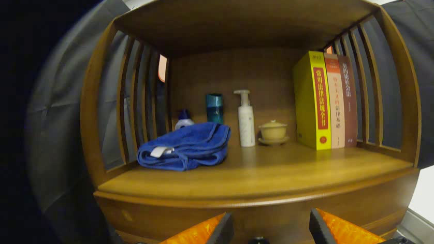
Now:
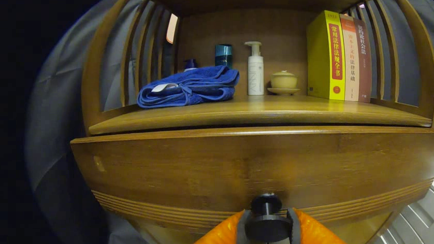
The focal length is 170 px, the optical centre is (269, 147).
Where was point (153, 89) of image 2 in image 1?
[151, 152]
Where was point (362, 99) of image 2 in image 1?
[349, 144]
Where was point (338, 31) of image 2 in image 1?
[323, 75]
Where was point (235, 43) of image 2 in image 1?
[224, 91]
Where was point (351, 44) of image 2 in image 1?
[336, 87]
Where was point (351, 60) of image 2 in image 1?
[336, 106]
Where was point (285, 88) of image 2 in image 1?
[275, 140]
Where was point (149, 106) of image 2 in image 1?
[149, 167]
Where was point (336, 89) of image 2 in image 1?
[322, 139]
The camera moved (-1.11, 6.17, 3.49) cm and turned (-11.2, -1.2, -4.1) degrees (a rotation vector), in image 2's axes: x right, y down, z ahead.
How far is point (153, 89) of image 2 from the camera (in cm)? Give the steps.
In image 1: (151, 152)
Lens distortion: too large to triangulate
Depth ≈ 24.4 cm
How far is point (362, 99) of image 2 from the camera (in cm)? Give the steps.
In image 1: (349, 144)
Lens distortion: too large to triangulate
Depth ≈ 36.1 cm
